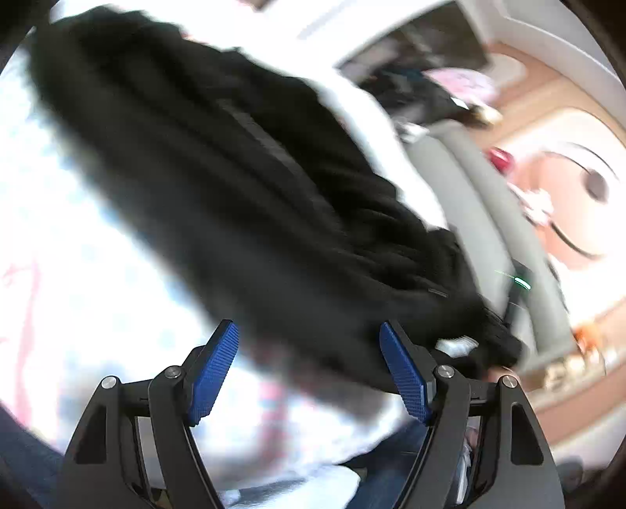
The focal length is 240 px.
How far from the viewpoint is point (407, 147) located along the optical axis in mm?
1630

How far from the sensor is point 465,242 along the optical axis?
49.29 inches
